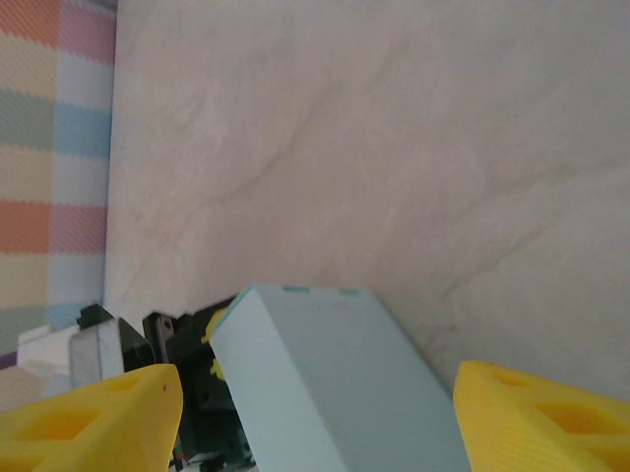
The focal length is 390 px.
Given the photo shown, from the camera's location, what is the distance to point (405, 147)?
241 millimetres

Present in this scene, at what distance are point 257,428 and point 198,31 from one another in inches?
17.18

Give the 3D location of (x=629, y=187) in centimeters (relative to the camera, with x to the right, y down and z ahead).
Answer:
(13.5, -2.1, 16.2)

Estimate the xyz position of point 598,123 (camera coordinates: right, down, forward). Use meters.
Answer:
(0.128, -0.051, 0.170)

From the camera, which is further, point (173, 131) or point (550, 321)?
point (173, 131)

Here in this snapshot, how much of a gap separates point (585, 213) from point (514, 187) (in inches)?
1.32

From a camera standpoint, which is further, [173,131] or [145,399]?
[173,131]

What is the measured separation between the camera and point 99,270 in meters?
0.716

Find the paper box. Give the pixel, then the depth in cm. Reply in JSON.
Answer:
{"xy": [335, 384], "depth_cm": 16.0}

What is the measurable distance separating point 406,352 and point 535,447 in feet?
0.505

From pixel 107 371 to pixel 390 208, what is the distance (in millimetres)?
178

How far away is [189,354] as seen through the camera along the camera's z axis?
221 millimetres

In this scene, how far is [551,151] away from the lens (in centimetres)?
18.3

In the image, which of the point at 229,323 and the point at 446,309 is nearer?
the point at 229,323

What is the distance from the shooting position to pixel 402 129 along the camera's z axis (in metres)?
0.243

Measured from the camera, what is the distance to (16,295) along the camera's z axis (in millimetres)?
631

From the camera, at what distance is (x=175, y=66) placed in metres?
0.481

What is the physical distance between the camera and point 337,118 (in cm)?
28.3
